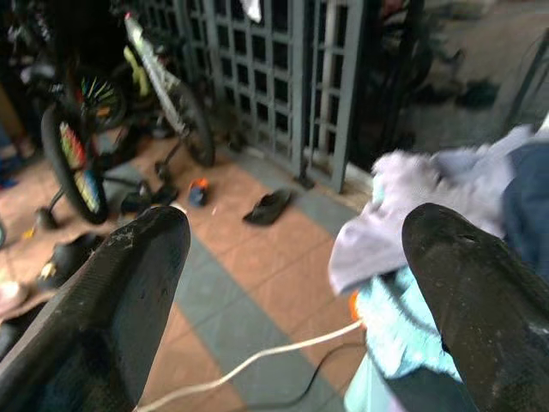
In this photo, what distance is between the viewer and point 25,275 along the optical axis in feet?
3.639

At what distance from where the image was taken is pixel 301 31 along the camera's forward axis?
1082 millimetres

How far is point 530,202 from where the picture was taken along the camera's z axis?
231 mm

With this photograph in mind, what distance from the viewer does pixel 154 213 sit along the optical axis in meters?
0.088

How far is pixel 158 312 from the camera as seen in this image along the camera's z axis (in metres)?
0.079

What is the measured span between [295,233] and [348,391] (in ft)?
1.699

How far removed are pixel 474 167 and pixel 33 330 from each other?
365mm

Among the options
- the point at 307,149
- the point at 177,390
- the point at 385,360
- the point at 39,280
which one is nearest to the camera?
the point at 385,360

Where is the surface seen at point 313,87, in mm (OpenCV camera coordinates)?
(120, -407, 1188)

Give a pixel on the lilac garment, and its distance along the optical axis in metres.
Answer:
[404, 198], 0.322 metres

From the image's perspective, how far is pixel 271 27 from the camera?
3.911 ft

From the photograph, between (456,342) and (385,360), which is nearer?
(456,342)

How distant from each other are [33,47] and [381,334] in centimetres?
143.2

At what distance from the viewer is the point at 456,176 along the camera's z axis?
1.146 ft

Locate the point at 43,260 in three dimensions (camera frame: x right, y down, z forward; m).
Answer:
(-0.798, 0.186, 1.153)

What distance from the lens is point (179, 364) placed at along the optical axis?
0.897 m

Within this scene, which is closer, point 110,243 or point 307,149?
point 110,243

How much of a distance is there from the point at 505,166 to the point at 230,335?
0.829m
